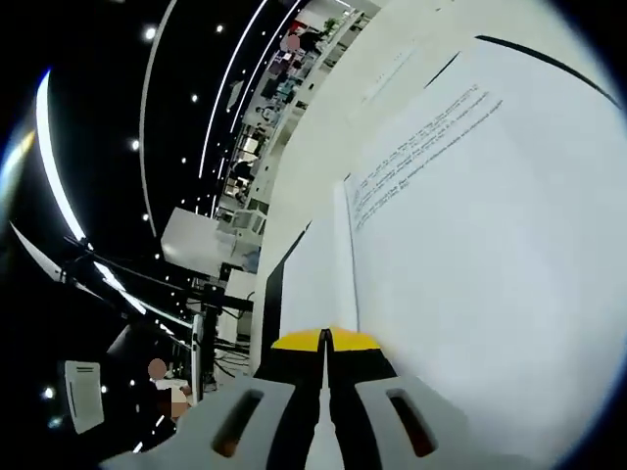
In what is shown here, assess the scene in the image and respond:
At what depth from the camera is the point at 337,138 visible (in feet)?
0.970

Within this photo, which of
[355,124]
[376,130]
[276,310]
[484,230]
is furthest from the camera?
[276,310]

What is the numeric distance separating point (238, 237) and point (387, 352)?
11.523 ft

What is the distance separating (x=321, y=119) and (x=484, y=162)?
44.9cm

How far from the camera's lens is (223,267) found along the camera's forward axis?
13.565ft

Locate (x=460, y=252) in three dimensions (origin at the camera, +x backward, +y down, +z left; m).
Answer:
(-0.076, 0.006, -0.062)

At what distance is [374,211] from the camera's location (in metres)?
0.143

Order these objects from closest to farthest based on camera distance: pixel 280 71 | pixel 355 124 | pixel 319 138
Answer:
pixel 355 124
pixel 319 138
pixel 280 71

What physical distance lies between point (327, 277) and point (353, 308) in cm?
5.5

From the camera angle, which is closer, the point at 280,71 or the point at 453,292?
the point at 453,292

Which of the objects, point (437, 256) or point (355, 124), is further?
point (355, 124)

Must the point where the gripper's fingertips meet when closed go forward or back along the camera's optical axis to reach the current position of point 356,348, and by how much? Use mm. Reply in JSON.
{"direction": "back", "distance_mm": 39}

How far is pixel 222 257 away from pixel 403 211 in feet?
14.228

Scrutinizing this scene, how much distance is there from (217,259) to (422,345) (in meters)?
4.492

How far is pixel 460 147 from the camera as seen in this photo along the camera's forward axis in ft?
0.281

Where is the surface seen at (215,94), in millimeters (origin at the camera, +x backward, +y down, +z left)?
(-3536, -3461, 2534)

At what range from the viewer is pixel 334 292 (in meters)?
0.165

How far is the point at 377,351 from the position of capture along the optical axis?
3.29 inches

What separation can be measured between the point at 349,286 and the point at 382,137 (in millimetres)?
128

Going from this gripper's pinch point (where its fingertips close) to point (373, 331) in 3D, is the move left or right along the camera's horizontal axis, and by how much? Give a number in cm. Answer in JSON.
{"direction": "right", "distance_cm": 2.7}

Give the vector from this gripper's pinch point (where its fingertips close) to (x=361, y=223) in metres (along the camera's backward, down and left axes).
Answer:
(-0.030, -0.074, -0.026)

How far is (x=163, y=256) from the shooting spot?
150.69 inches

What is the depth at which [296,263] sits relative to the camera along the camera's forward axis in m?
0.286

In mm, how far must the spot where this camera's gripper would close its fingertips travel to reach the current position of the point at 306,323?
84

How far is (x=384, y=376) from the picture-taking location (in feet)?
0.201

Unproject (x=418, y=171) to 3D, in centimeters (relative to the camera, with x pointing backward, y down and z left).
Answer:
(-11.3, -4.2, -6.0)
